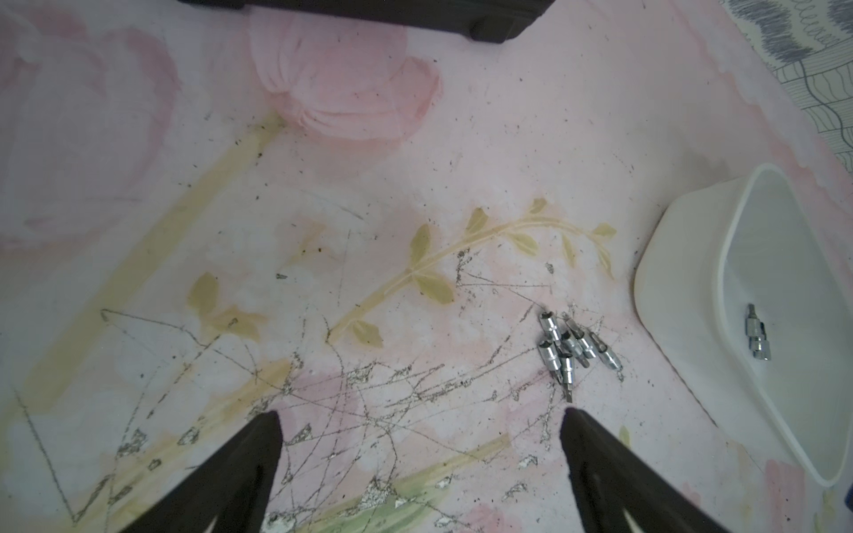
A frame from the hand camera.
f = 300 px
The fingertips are 8.0 centimeters off the work surface.
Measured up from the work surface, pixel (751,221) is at 3.7 centimeters.
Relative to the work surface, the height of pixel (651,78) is 0.0 centimeters.
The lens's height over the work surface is 17.1 centimeters.
